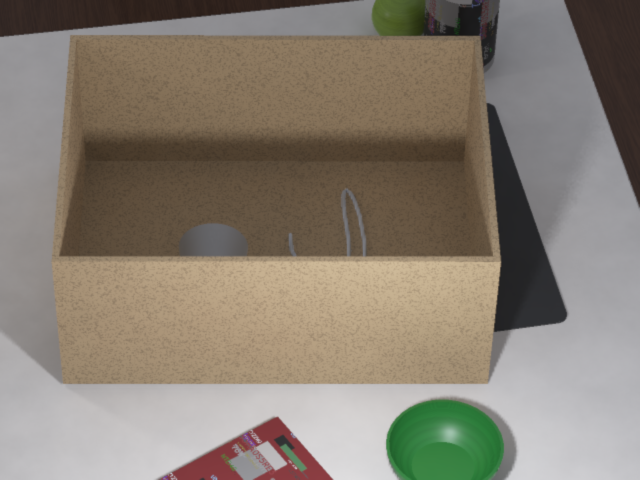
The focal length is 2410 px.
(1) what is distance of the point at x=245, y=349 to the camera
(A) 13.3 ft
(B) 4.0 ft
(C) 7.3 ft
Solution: C
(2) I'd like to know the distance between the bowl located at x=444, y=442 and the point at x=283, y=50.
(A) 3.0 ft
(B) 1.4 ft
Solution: B
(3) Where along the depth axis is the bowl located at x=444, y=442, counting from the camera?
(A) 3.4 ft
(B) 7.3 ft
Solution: B
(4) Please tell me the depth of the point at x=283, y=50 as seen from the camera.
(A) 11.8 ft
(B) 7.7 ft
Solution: B
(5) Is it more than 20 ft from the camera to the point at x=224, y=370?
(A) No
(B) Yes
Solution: A
